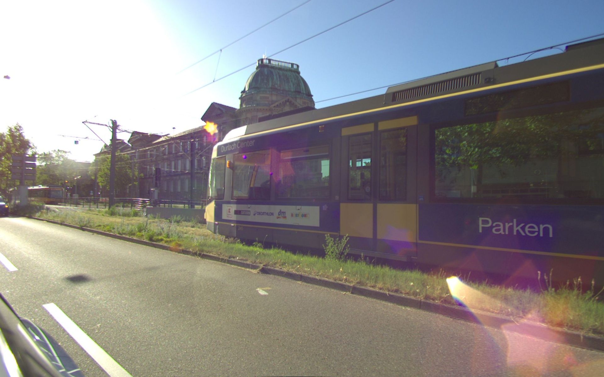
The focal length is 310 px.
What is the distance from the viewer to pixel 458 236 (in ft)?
15.8

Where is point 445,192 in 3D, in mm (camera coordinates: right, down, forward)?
(2325, 71, 4916)

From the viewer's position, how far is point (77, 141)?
86.7ft

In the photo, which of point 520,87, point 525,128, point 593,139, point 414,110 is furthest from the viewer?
point 525,128

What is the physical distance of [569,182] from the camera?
409cm

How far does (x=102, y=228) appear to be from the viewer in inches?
492

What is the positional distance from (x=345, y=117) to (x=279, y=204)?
2500mm

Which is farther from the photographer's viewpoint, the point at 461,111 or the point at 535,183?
the point at 461,111

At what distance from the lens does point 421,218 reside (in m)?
5.17

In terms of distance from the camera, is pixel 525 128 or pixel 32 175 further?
pixel 32 175

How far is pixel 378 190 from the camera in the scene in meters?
5.70

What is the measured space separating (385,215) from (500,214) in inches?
68.6

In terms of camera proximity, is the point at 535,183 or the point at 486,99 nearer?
the point at 535,183

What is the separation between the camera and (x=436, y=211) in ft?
16.4

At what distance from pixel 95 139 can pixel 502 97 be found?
28.4m

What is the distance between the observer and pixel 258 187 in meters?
7.80

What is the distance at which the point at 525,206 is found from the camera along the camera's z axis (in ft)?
14.0

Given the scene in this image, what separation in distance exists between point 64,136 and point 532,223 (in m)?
28.9

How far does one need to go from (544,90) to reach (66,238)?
1304 centimetres

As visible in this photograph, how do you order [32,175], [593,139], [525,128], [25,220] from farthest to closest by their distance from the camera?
1. [32,175]
2. [25,220]
3. [525,128]
4. [593,139]

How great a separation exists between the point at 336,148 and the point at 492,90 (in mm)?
3206

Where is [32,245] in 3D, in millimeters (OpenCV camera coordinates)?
(-7872, 1676, 9346)

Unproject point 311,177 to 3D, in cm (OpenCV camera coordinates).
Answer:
(30, -21, 673)
